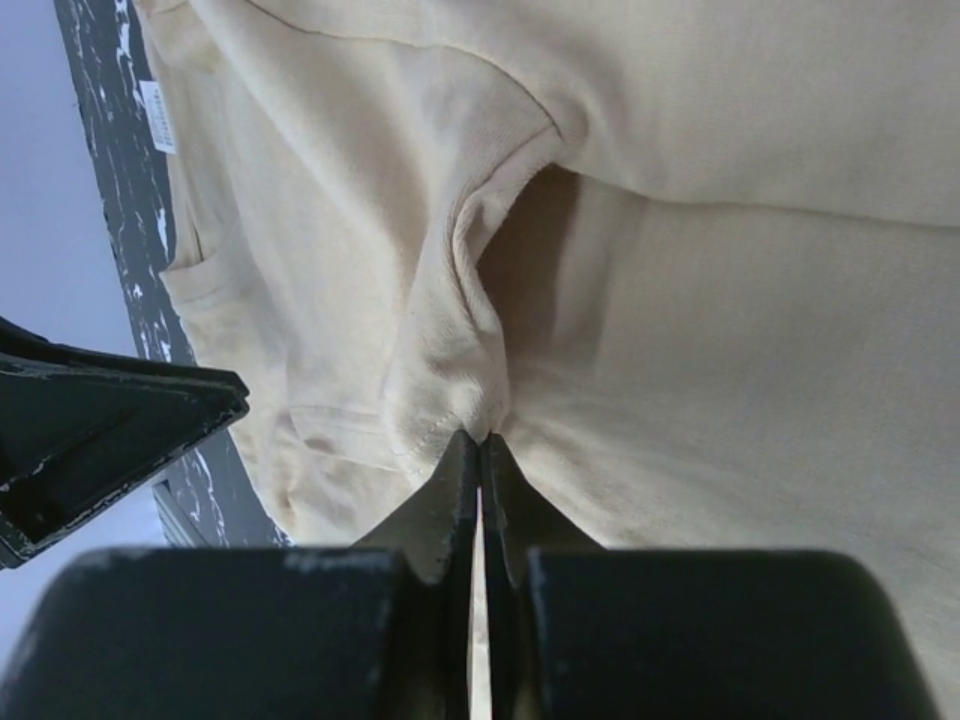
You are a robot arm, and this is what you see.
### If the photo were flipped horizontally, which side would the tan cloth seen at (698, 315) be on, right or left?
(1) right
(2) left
2

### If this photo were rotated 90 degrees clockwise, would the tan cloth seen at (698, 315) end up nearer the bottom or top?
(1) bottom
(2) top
1

